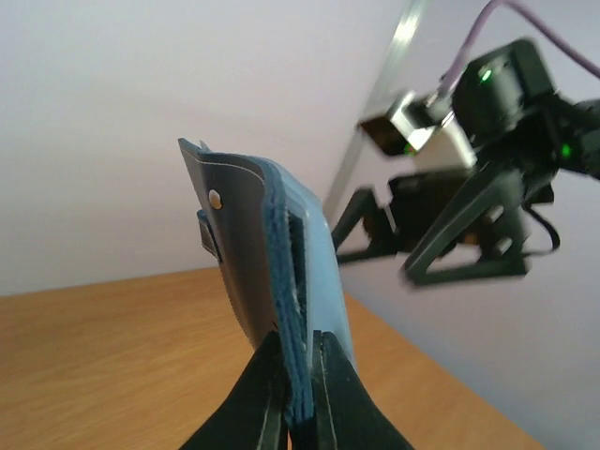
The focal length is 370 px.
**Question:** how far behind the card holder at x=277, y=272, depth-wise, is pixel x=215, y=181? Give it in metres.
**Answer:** 0.038

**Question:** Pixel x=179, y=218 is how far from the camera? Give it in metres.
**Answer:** 0.695

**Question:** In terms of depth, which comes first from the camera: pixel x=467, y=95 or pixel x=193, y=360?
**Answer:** pixel x=467, y=95

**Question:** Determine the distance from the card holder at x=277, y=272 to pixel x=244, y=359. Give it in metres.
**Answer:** 0.562

